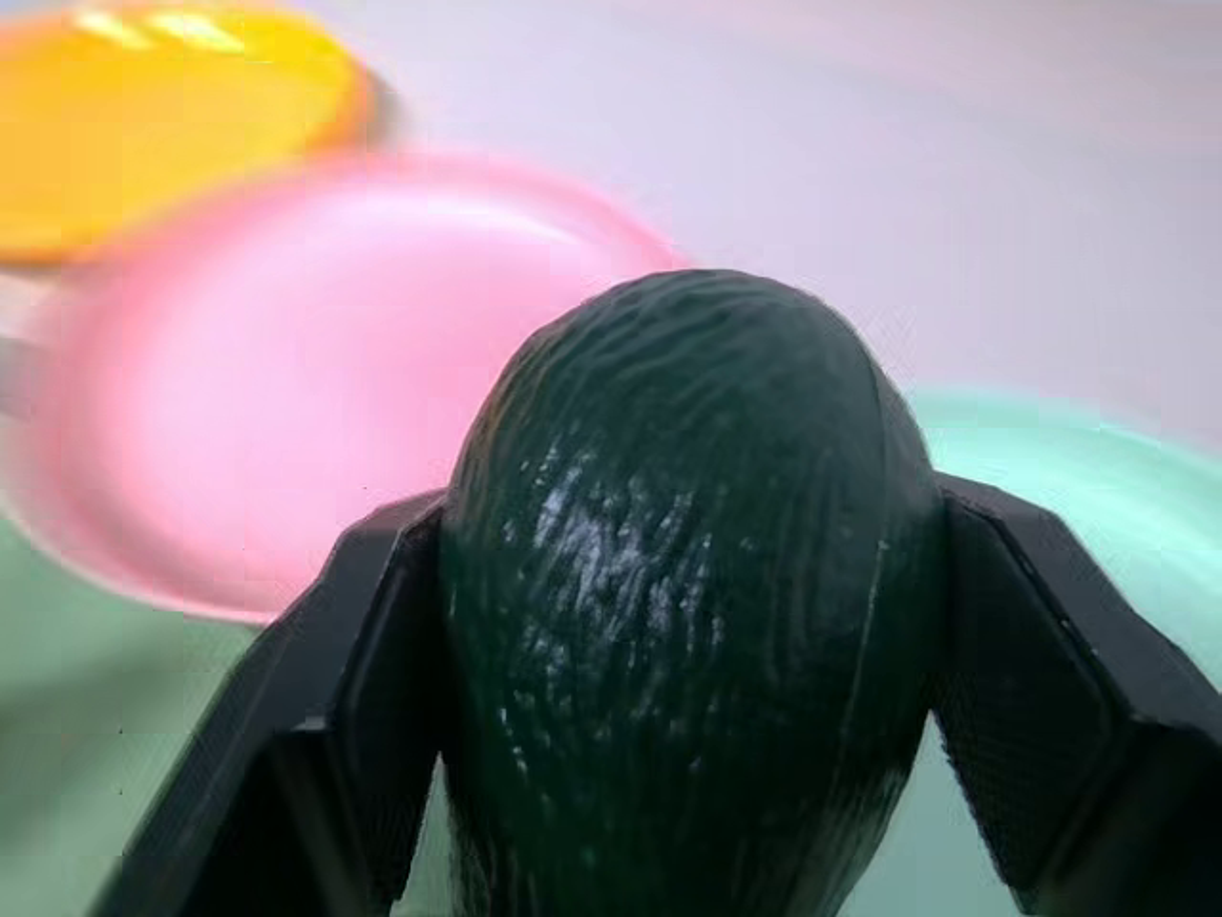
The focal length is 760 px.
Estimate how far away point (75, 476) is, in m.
0.193
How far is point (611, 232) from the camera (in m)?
0.261
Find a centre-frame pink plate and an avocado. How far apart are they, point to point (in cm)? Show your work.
Centre-frame pink plate: pixel (226, 430), depth ≈ 22.3 cm
Avocado: pixel (694, 553), depth ≈ 6.3 cm
Difference across the image ≈ 12.1 cm
Depth difference = 22.3 − 6.3 = 16.0 cm
Distance = √(difference across the image² + depth difference²) = √(12.1² + 16.0²) = 20.1 cm
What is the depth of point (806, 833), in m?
0.064
